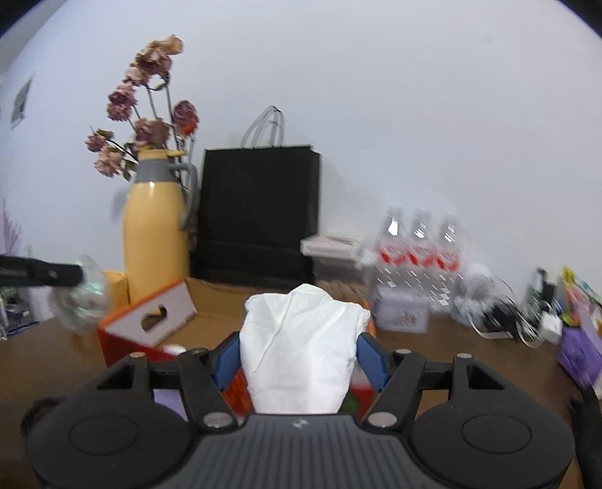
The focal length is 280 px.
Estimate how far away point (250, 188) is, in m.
0.534
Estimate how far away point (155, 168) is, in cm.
43.7
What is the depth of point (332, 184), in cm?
59.6
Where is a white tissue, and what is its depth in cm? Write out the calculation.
Position in the image: (300, 337)
Opposite edges: (240, 340), (354, 361)
Size in pixels = √((354 − 240)² + (361 − 340)²) = 116 px
Physical size ≈ 5.2 cm
Depth = focal length × physical size / size in pixels = 280 × 5.2 / 116 = 12.6 cm
